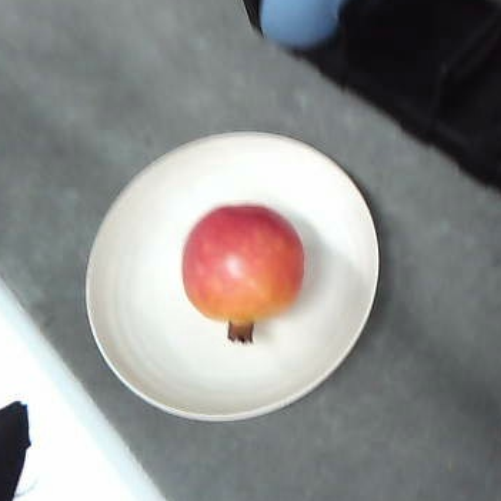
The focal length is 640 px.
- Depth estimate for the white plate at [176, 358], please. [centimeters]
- Approximately 43.3 centimeters.
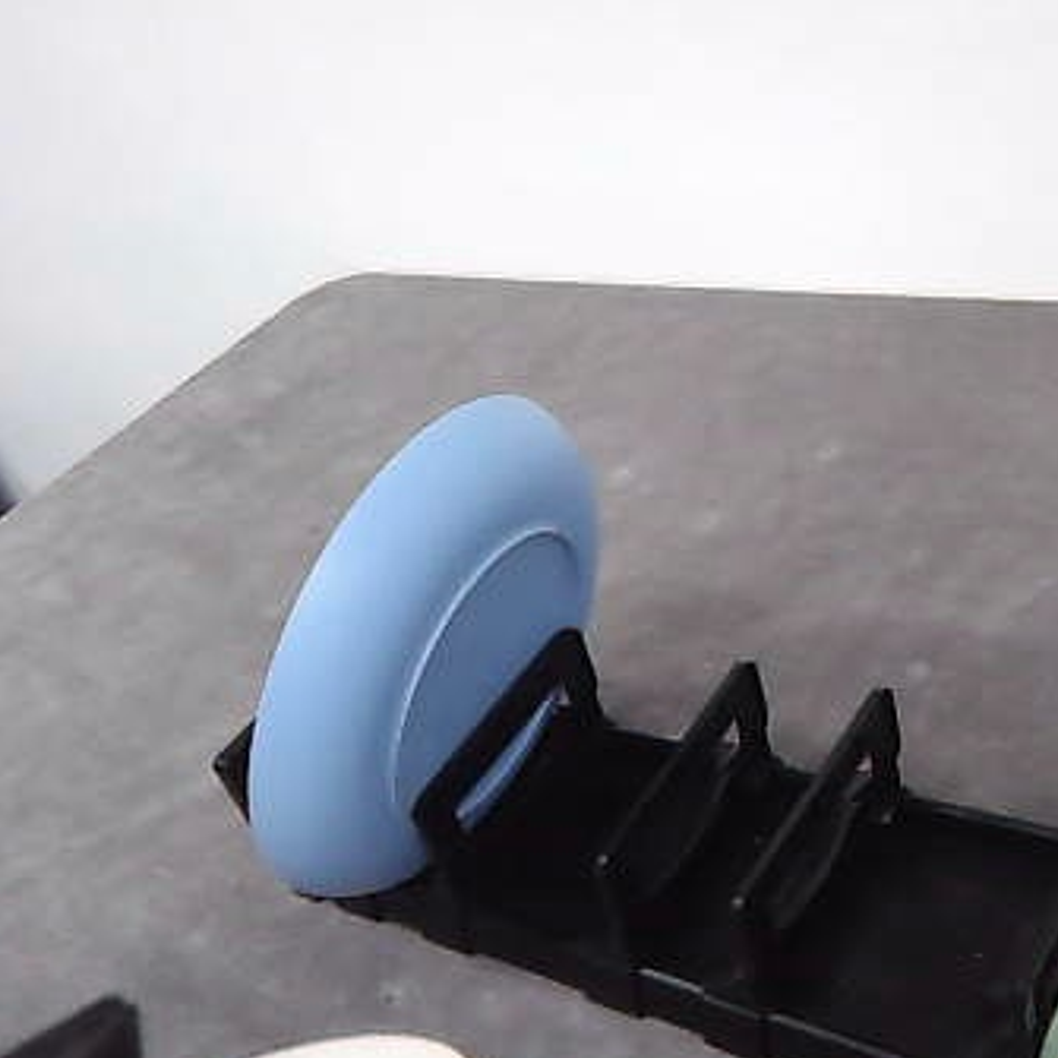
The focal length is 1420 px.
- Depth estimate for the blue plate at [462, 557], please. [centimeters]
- Approximately 46.9 centimeters.
